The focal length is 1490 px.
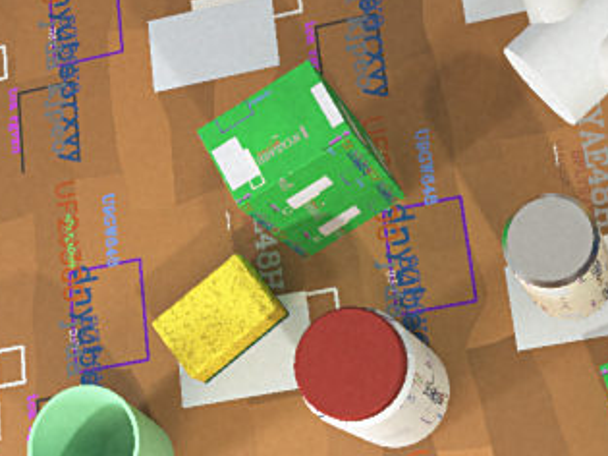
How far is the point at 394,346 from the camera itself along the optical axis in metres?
0.981

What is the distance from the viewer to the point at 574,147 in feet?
3.703

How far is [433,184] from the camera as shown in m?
1.154

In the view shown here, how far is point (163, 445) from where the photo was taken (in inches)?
44.57

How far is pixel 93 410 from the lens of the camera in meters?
1.129

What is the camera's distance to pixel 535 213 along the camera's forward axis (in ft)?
3.277

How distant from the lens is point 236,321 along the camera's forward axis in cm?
113.5

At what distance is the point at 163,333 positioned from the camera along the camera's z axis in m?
1.150

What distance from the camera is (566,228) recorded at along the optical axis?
990mm
